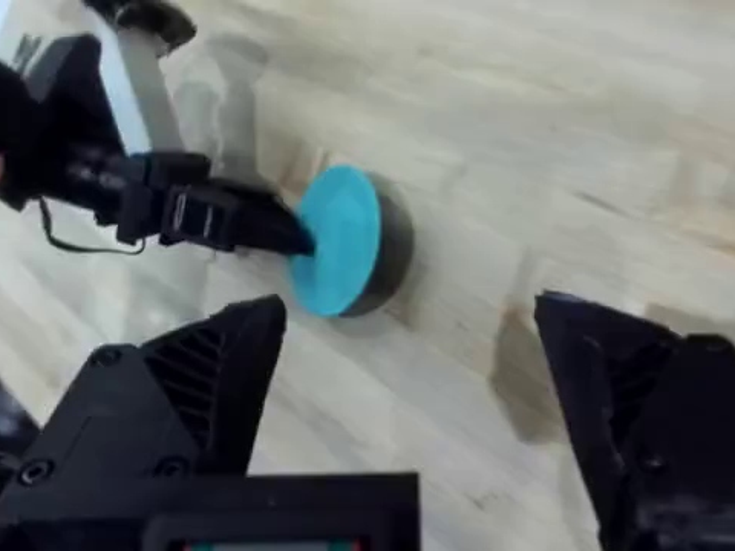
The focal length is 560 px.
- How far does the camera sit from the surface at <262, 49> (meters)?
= 0.512
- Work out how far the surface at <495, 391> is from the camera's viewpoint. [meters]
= 0.368
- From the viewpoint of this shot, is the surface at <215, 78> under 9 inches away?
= No
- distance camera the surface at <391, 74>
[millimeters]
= 437
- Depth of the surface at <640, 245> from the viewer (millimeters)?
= 329
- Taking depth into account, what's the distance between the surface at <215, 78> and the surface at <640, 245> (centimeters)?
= 41.1
